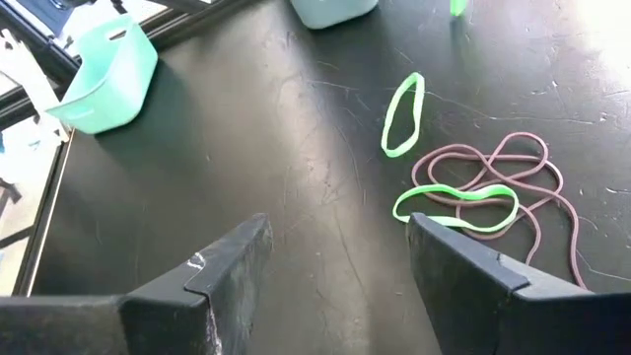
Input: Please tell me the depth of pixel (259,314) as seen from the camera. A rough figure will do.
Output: Approximately 21cm.
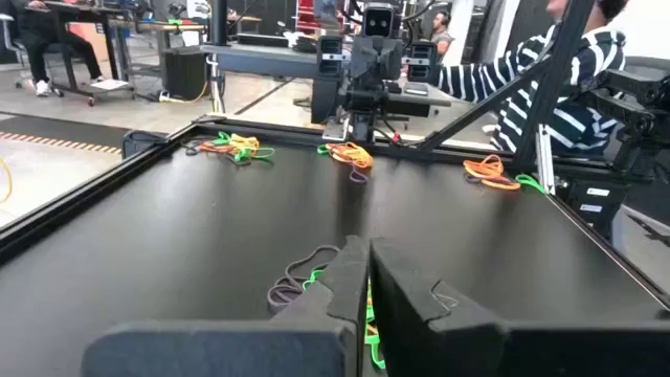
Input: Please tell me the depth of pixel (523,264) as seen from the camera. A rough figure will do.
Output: Approximately 40cm.
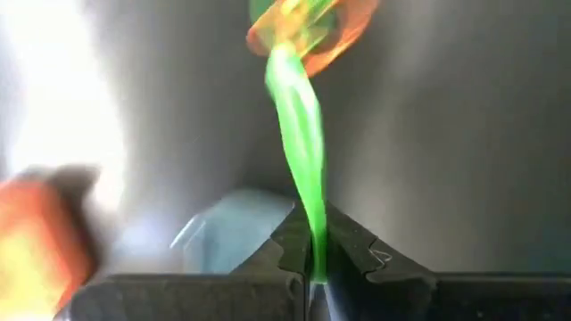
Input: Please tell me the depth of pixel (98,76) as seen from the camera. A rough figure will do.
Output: Approximately 25cm.
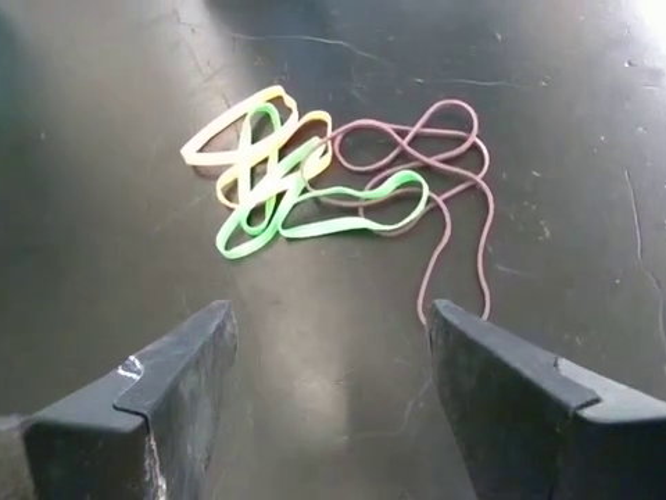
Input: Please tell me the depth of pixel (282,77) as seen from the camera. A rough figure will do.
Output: Approximately 27cm.
